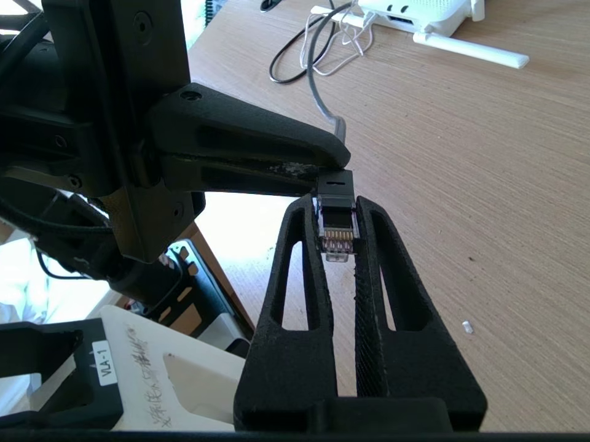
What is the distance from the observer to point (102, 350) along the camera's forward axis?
0.913 feet

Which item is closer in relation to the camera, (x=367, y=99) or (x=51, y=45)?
(x=51, y=45)

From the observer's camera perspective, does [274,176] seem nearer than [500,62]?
Yes

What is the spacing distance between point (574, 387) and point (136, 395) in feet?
1.002

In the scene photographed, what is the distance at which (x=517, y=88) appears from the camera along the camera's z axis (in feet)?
1.347

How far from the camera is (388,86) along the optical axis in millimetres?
541

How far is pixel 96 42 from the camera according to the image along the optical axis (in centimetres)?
12.9

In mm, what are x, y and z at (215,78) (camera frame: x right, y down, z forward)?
(-185, -337, 939)

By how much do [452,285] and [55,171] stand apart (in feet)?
1.078

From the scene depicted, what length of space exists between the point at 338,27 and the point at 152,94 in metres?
0.625

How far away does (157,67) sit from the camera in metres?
0.153

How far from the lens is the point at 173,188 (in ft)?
0.551

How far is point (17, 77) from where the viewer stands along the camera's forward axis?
0.153m

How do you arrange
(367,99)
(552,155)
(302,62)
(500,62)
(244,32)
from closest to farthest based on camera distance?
(552,155), (500,62), (367,99), (302,62), (244,32)

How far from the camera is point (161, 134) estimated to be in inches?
5.96

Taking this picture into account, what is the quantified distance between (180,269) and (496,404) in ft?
1.811

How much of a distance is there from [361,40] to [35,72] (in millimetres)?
569

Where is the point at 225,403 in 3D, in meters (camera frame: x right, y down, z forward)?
(-0.067, 0.177, 0.388)

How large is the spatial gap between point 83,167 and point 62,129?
15mm

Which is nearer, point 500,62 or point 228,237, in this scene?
point 500,62

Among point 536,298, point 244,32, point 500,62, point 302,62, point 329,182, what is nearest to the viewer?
point 329,182

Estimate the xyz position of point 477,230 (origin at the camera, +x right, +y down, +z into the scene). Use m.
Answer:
(0.174, 0.009, 0.374)

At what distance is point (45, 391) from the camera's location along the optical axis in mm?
270
